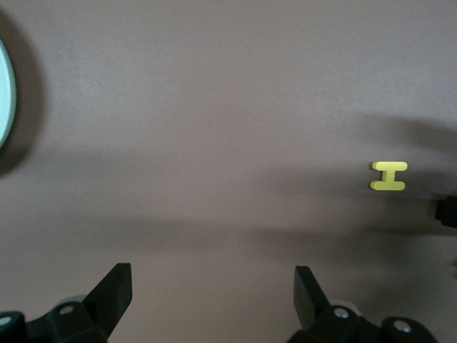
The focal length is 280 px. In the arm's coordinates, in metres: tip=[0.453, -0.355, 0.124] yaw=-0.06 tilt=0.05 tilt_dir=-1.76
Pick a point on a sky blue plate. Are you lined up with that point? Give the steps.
Sky blue plate: at (5, 117)
Spot straight below the gripper: (221, 215)
Offset right in the image ≈ -0.197 m
Offset up in the image ≈ 0.105 m
Image right, in the arm's axes = (cos(yaw), sin(yaw)) = (cos(-0.06), sin(-0.06)) = (0.998, -0.060)
Image up, in the arm's axes = (-sin(yaw), cos(yaw)) = (0.060, 0.998)
Move = offset right * image right + offset up * image up = -0.197 * (0.998, -0.060) + 0.105 * (0.060, 0.998) = (-0.190, 0.117) m
Goal = tip + move = (0.453, -0.355) + (-0.190, 0.117) = (0.263, -0.238) m
Distance to move = sqrt((-0.190)^2 + 0.117^2) = 0.223 m
Lined up (within 0.02 m)? 0.223 >= 0.02, so no
